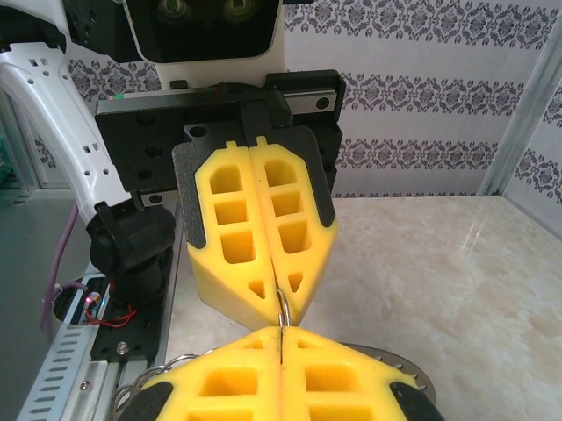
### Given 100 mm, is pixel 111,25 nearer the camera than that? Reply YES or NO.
NO

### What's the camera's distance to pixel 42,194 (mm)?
It's about 646 mm away.

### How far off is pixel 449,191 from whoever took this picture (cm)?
Looks like 85.3 cm.

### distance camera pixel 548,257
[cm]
Roughly 60.6 cm.

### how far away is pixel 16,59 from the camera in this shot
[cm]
It's 35.2 cm away.

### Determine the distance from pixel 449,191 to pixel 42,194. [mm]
It's about 892 mm.

